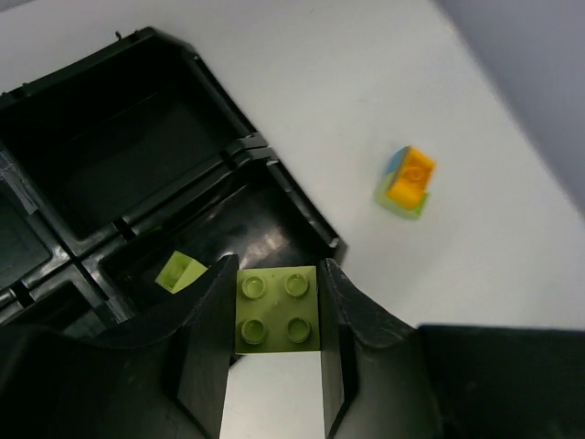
Q: Say the depth of the black tray at pixel (137, 145).
A: 32.6 centimeters
Q: how far away is the lime green lego at pixel (278, 308) from the camera in this shot
A: 13.4 centimeters
Q: From where this photo was taken, how far away is the spot at (400, 247)?
A: 38.5 centimeters
